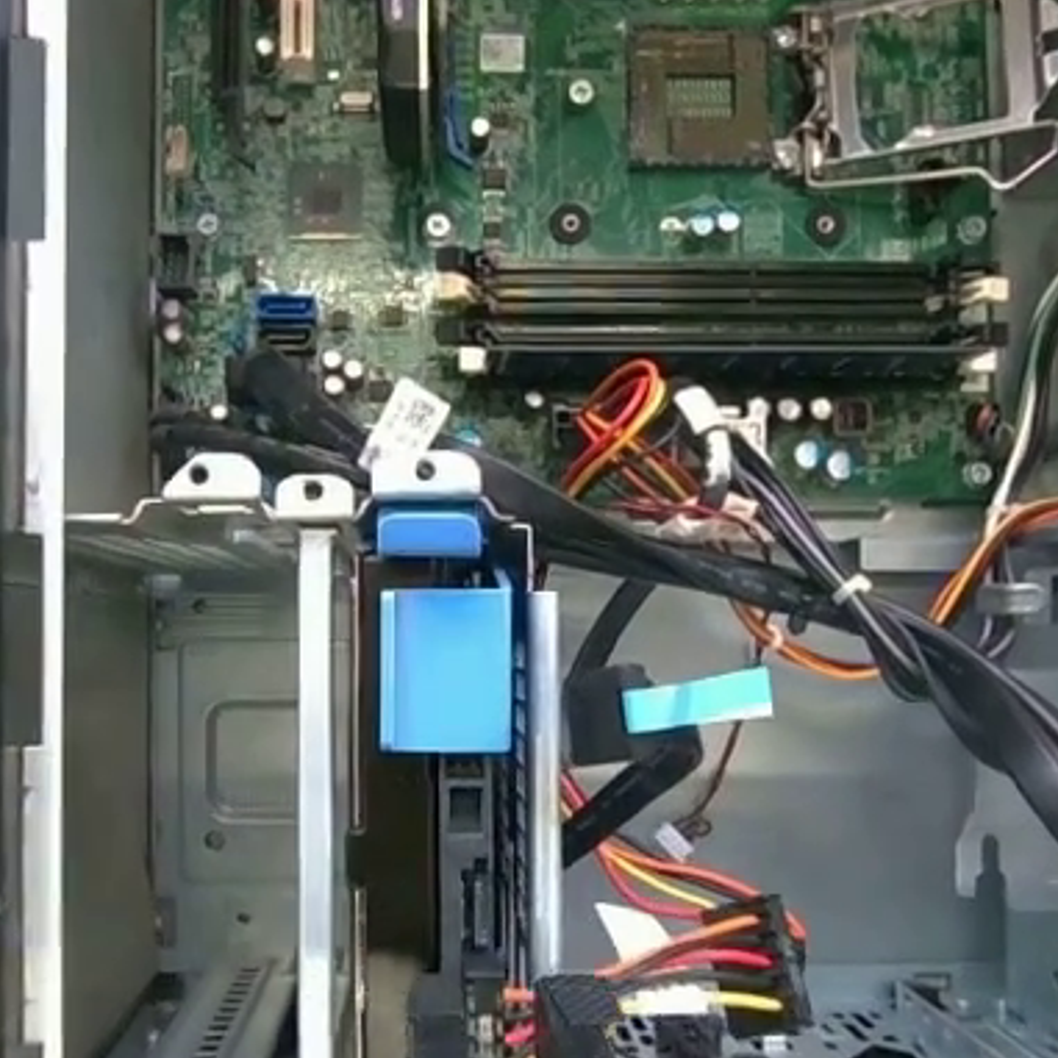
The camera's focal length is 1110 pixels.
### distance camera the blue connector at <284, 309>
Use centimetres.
31.1

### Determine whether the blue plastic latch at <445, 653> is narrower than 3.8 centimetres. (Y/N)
Y

